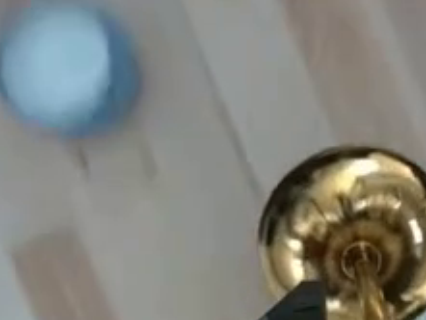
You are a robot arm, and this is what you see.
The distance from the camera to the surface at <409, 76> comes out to 28.9cm.
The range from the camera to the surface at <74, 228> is 33.5cm.
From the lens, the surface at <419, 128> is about 28.7cm away.
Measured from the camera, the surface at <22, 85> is 31.1cm away.
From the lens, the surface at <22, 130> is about 34.6cm away.
